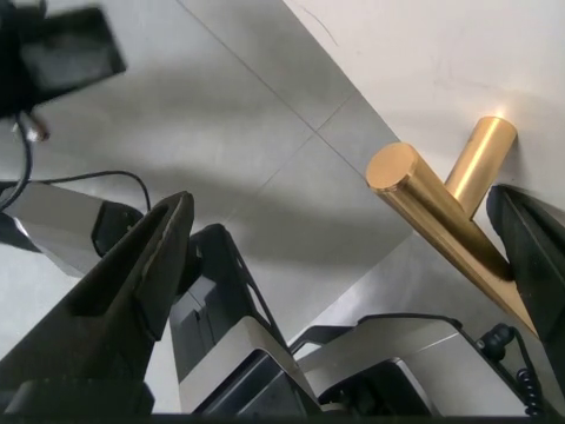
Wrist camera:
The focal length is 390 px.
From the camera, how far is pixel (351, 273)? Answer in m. It's 0.894 m away.
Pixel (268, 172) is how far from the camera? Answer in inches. Approximately 26.1 in.
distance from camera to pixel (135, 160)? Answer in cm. The depth is 60.7 cm.
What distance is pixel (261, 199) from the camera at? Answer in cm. Looks like 70.1 cm.
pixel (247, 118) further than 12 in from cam Yes
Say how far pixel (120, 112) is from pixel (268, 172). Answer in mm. 241 mm
